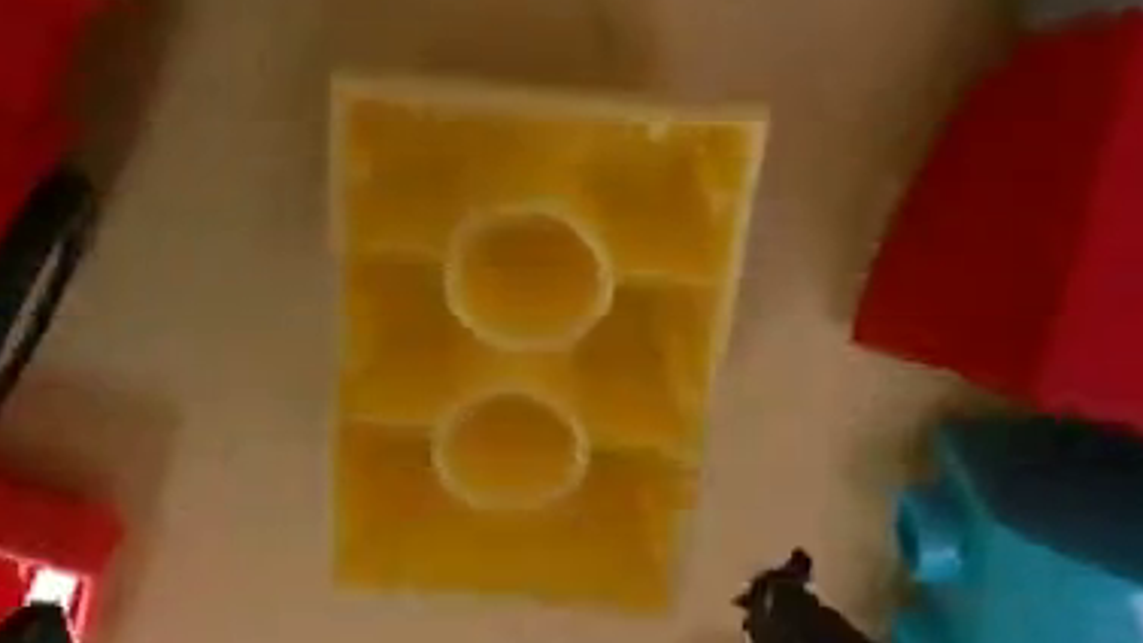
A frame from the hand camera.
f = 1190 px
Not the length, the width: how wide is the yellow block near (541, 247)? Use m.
My estimate is 0.031 m.
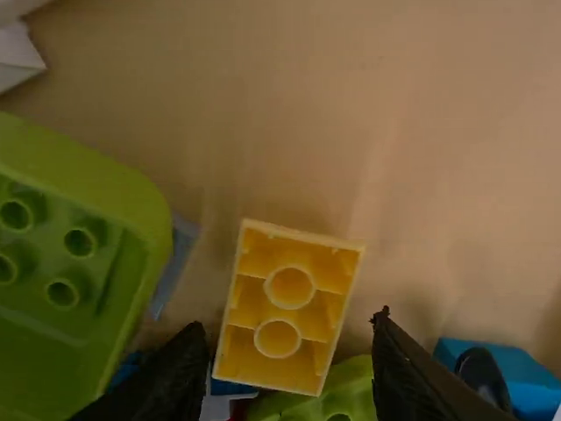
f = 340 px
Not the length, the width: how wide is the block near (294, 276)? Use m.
My estimate is 0.031 m.
